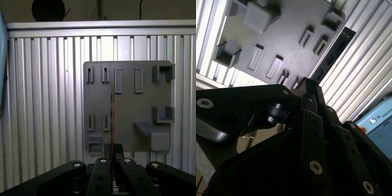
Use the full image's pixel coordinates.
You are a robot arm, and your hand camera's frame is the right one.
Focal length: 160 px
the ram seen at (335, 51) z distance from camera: 145 mm
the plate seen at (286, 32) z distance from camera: 334 mm
